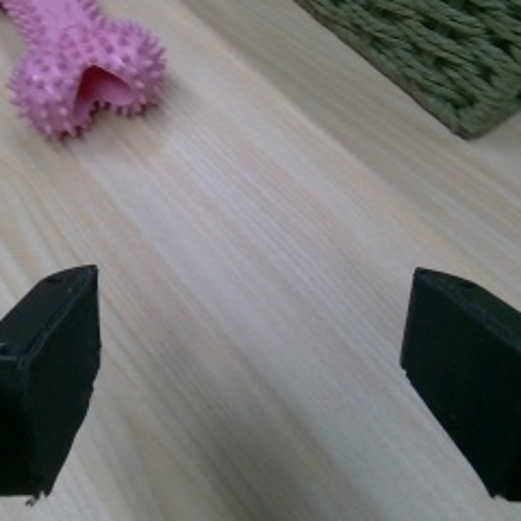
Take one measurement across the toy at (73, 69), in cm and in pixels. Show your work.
Physical span ≈ 5.4 cm
Opposite edges: (14, 69), (163, 69)
Apparent span = 163 - 14 = 149 px
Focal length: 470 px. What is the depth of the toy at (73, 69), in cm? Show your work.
Depth = focal length · physical span / apparent span = 470 · 5.4 / 149 = 17.0 cm
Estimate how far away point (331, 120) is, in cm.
18.9
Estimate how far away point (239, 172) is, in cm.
17.9
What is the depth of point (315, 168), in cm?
17.9
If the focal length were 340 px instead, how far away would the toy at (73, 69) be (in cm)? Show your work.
Depth = focal length · physical span / apparent span = 340 · 5.4 / 149 = 12.3 cm
